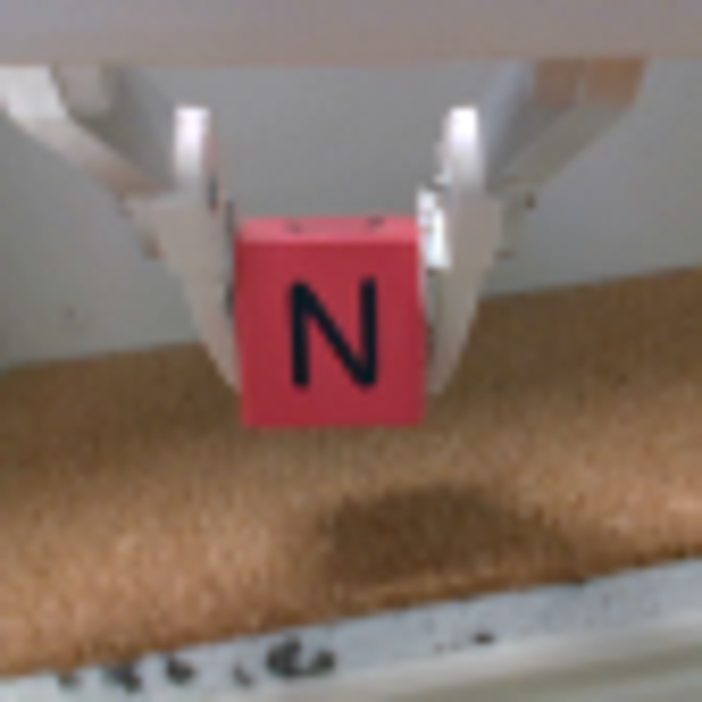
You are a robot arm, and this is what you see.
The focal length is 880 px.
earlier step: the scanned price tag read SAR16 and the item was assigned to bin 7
**Is the spot at pixel 162,614 or the spot at pixel 547,263 the nearer one?**
The spot at pixel 162,614 is closest.

**Let me know the depth of the pink block @ 338,330. A rough figure will do.**
It's about 17 cm away.

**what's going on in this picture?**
a pale two-fingered gripper is holding a red block with a black letter n on it above a brown, textured surface.

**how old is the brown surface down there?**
i can't tell its age from a photo.

**How far off is the spot at pixel 271,305 from whoever took this picture? A rough figure will do.**
Depth: 17 cm.

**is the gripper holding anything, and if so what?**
yes, it's holding a red block marked with a black n.

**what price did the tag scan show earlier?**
SAR16

